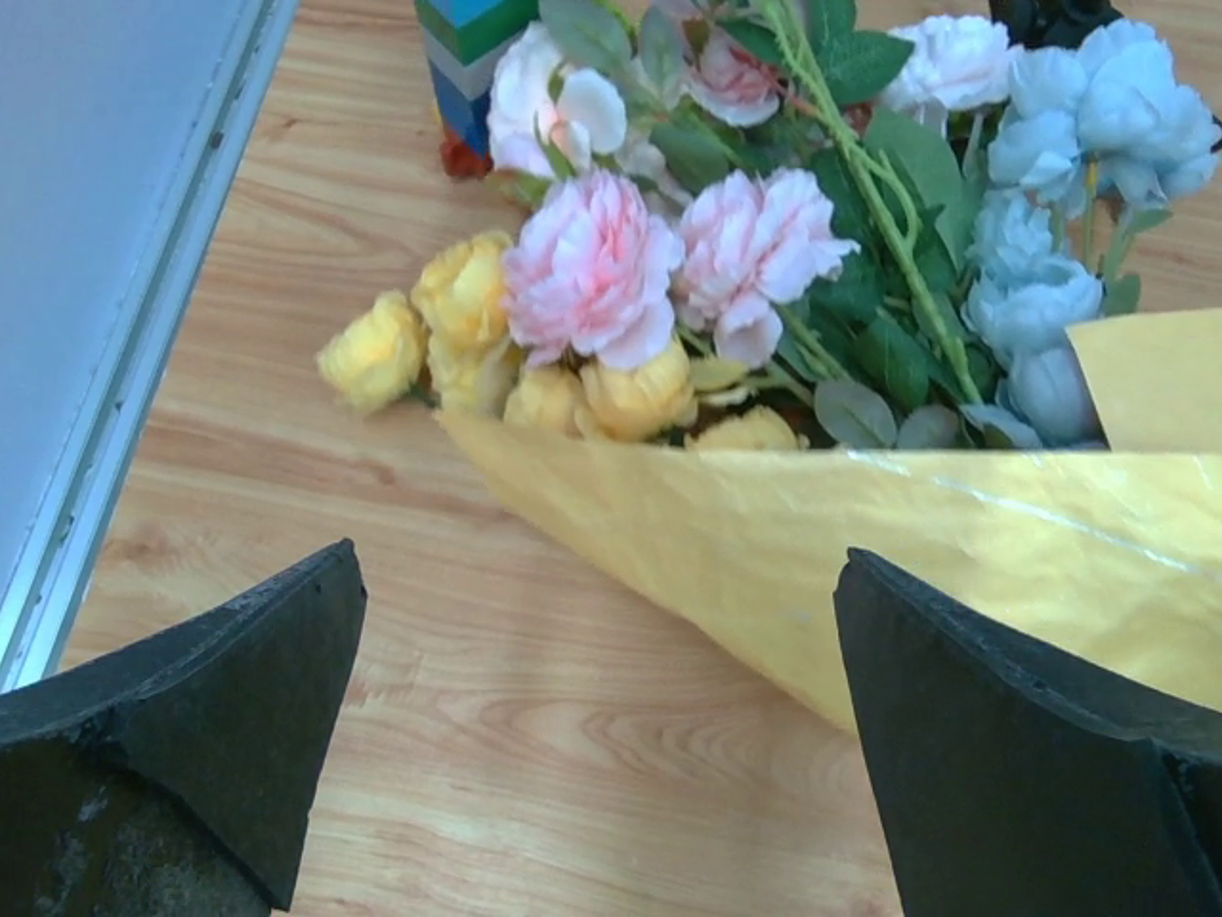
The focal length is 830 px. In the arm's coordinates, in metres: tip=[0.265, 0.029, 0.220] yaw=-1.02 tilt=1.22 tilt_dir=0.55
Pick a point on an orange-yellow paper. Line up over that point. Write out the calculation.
Orange-yellow paper: at (1161, 553)
Going straight down, the gripper lands at: (594, 670)
Offset right in the image ≈ 0.152 m
Offset up in the image ≈ 0.020 m
Image right, in the arm's axes = (cos(yaw), sin(yaw)) = (cos(-1.02), sin(-1.02)) = (0.523, -0.852)
Image up, in the arm's axes = (-sin(yaw), cos(yaw)) = (0.852, 0.523)
Move = offset right · image right + offset up · image up = 0.152 · (0.523, -0.852) + 0.020 · (0.852, 0.523) = (0.097, -0.119) m
New position = tip + move = (0.265, 0.029) + (0.097, -0.119) = (0.362, -0.090) m
Distance to move = √(0.097² + (-0.119)²) = 0.154 m
Lined up already (within 0.02 m)? 0.154 ≥ 0.02, so no
